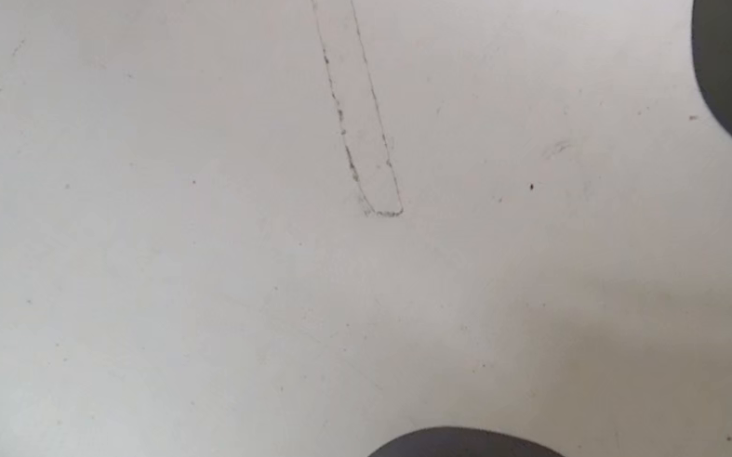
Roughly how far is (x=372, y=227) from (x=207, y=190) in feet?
0.166

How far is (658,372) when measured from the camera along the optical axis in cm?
15.5

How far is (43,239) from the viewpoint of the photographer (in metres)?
0.201

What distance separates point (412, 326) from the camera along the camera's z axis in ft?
0.564

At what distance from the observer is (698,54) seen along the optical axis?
0.181m

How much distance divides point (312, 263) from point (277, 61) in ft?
0.199

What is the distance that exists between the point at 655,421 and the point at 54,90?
20.1cm

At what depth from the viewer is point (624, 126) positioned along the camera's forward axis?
179 mm

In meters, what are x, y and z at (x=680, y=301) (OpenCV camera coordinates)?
(0.086, 0.018, 0.160)

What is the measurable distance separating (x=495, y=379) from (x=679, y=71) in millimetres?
100

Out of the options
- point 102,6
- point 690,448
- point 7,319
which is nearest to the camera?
point 690,448

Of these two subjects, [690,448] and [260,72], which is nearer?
[690,448]

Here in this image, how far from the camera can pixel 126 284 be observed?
0.191 metres

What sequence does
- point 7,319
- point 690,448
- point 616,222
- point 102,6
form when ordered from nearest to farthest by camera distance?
1. point 690,448
2. point 616,222
3. point 7,319
4. point 102,6

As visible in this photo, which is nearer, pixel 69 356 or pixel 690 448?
pixel 690 448

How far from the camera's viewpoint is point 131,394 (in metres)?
0.180

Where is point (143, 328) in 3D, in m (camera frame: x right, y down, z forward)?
(-0.062, 0.028, 0.186)

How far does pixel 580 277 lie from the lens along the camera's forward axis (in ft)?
0.550

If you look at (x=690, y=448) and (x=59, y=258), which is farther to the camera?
(x=59, y=258)

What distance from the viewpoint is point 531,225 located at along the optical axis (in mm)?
175

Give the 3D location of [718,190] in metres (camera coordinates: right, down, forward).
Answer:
(0.099, -0.010, 0.169)

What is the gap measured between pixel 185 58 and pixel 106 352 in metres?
0.087
